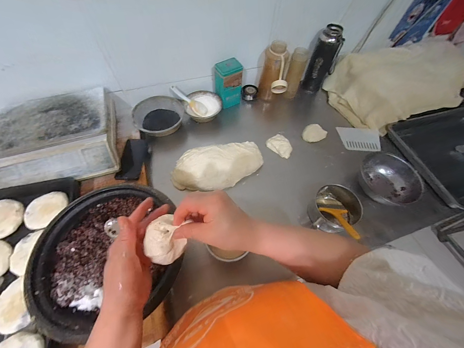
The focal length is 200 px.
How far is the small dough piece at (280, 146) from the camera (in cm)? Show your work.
Edge pixels: (267, 139), (290, 155)
Real size across the line of sight ≈ 10.5 cm
Size in pixels = √((290 - 267)² + (155 - 139)²) = 28 px
Depth = focal length × real size / size in pixels = 200 × 10.5 / 28 = 75.0 cm
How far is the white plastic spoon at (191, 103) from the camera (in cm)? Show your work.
Edge pixels: (173, 85), (204, 116)
Real size across the line of sight ≈ 17.2 cm
Size in pixels = √((204 - 173)² + (116 - 85)²) = 44 px
Depth = focal length × real size / size in pixels = 200 × 17.2 / 44 = 78.2 cm
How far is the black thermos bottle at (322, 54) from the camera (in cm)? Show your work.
Edge pixels: (337, 24), (311, 93)
Real size across the line of sight ≈ 30.4 cm
Size in pixels = √((337 - 311)² + (93 - 24)²) = 74 px
Depth = focal length × real size / size in pixels = 200 × 30.4 / 74 = 82.2 cm
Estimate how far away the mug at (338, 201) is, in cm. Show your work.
Edge pixels: (307, 209), (363, 209)
Real size across the line of sight ≈ 17.4 cm
Size in pixels = 363 - 307 = 56 px
Depth = focal length × real size / size in pixels = 200 × 17.4 / 56 = 62.1 cm
